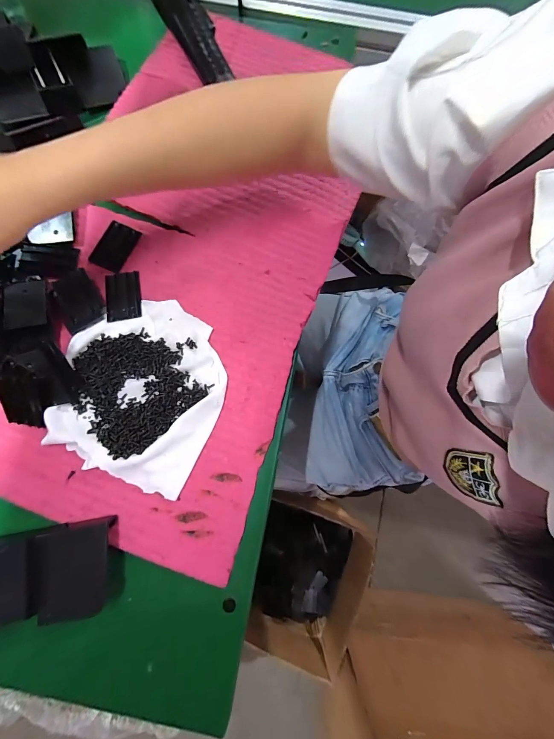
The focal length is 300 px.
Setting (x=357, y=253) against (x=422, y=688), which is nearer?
(x=422, y=688)

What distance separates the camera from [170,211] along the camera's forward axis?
13.40 inches

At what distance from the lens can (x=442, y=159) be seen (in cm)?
20.3

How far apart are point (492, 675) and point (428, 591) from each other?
34.1 cm

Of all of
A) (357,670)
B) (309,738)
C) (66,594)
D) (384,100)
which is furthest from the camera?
(309,738)

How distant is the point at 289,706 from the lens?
0.90 m

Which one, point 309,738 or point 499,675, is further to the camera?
point 309,738

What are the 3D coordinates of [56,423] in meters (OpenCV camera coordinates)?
(-0.211, 0.051, 0.285)

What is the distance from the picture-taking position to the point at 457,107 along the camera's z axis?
0.18 m

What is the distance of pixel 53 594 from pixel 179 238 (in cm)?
36.4

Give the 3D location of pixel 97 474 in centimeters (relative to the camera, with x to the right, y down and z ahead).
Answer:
(-17.2, 10.1, 28.6)

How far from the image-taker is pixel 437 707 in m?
0.54

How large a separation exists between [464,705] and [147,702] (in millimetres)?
637

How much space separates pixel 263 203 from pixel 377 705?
0.84m

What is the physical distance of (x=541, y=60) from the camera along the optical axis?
161mm

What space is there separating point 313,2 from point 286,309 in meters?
0.44

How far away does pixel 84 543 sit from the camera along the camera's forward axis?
0.989ft

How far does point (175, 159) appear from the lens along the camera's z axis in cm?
24.9

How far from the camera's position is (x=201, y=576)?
0.887 feet

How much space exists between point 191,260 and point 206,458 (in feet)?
0.70

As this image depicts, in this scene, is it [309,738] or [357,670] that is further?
[309,738]

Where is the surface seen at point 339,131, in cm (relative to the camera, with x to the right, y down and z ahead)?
(4.8, -18.2, 22.9)

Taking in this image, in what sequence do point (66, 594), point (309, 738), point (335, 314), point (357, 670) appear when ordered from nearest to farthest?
point (66, 594) < point (335, 314) < point (357, 670) < point (309, 738)
